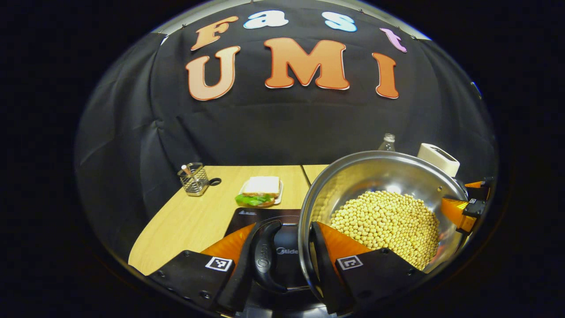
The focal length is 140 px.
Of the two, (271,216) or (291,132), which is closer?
(271,216)

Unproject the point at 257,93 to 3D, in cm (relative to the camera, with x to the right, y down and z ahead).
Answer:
(-10.1, -31.1, 51.7)

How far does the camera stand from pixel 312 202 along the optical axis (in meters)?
0.13

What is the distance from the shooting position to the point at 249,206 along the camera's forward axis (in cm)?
37.8

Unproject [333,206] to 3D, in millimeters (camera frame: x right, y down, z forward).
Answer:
(75, 76, 185)

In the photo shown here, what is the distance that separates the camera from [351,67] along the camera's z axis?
0.44 m

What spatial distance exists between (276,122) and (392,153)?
19.16 inches

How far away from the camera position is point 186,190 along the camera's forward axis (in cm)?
40.5

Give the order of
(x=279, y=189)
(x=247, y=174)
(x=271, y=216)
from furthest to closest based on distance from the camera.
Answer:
(x=247, y=174) > (x=279, y=189) > (x=271, y=216)

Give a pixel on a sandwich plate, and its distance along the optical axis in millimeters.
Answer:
(260, 190), 405 millimeters

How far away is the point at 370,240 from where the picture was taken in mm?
127

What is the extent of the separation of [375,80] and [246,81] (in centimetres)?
59.3

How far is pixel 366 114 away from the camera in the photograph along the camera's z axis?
556 millimetres

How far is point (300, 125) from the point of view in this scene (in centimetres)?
59.9

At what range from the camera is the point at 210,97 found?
1.672 ft

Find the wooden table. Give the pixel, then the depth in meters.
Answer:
(198, 216), 0.328 meters

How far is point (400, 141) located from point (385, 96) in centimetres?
31.9

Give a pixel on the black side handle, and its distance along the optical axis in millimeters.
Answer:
(264, 255), 79 millimeters

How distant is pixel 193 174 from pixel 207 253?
40.1 cm

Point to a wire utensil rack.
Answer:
[193,179]

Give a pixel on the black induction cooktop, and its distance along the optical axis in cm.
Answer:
(247, 217), 29.3 cm

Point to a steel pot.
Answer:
(379, 172)

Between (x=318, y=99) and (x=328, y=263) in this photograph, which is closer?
(x=328, y=263)
